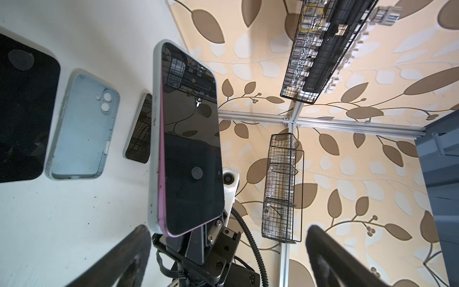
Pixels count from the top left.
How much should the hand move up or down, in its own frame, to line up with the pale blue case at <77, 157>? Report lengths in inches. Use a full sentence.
The up/down offset of the pale blue case at <77, 157> from the tool axis, in the gripper's own frame, is 1.7 inches down.
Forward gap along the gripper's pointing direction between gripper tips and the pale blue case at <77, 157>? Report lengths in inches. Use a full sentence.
In the pointing direction, the distance still to close between the jaws and the pale blue case at <77, 157> is 6.1 inches.
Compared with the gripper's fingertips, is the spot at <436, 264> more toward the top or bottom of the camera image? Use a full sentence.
The spot at <436, 264> is nearer the bottom of the camera image than the gripper's fingertips.
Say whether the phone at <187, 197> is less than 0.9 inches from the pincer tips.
no
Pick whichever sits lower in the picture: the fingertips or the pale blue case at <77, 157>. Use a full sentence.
In the picture, the fingertips appear lower than the pale blue case at <77, 157>.
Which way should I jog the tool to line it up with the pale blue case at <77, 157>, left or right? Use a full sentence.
To reach the pale blue case at <77, 157>, the hand has to go left.
